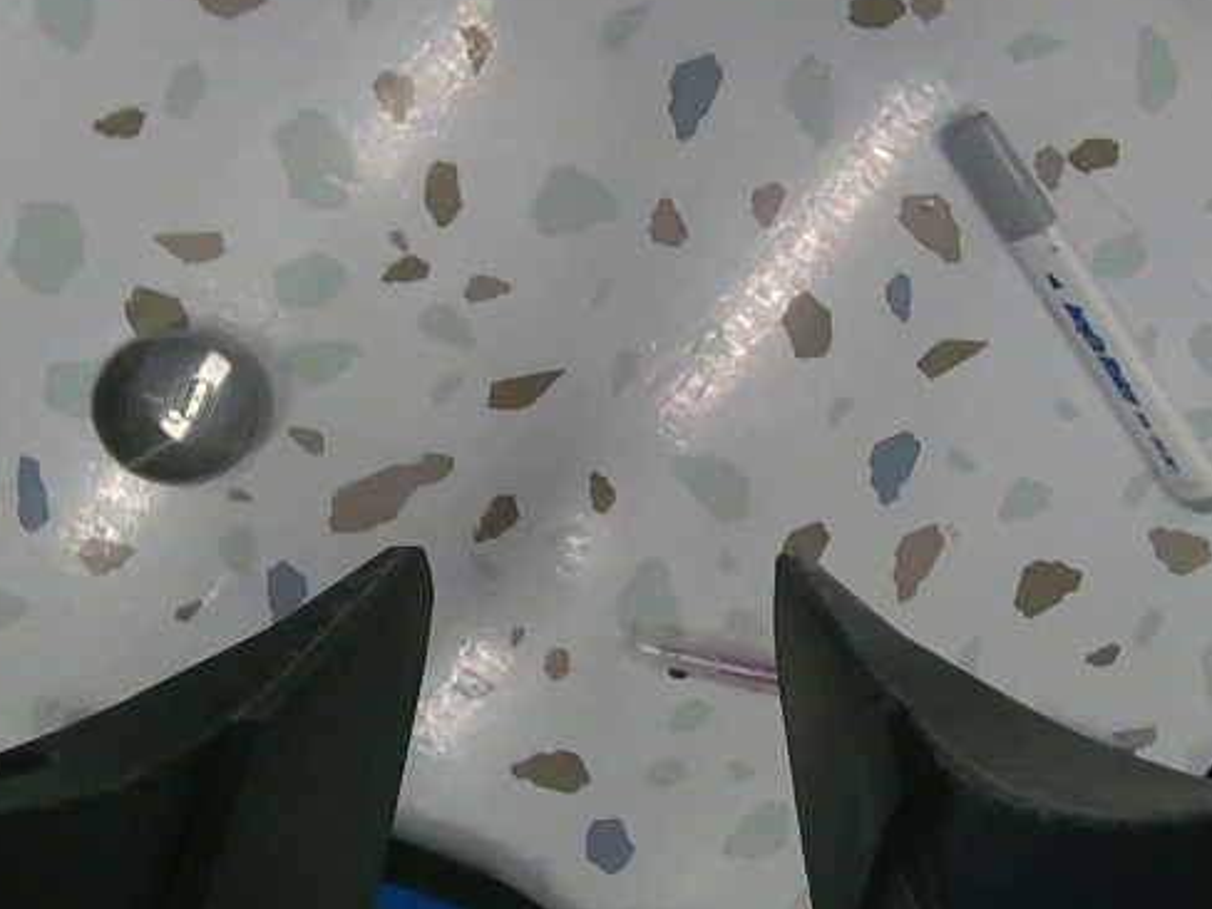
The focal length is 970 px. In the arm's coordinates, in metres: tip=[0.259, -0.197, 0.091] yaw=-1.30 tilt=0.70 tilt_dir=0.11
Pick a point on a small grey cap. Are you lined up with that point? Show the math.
Small grey cap: at (1009, 192)
Going straight down, the gripper lands at: (563, 457)
Error right in the picture: about 0.107 m
Error up in the picture: about 0.063 m
Picture right, in the arm's axes = (cos(yaw), sin(yaw)) = (cos(-1.30), sin(-1.30)) = (0.267, -0.964)
Picture up, in the arm's axes = (-sin(yaw), cos(yaw)) = (0.964, 0.267)
Move = error right * picture right + error up * picture up = 0.107 * (0.267, -0.964) + 0.063 * (0.964, 0.267) = (0.089, -0.086) m
New position = tip + move = (0.259, -0.197) + (0.089, -0.086) = (0.348, -0.283) m
Distance to move = sqrt(0.089^2 + (-0.086)^2) = 0.124 m
Lined up (within 0.02 m)? 0.124 >= 0.02, so no
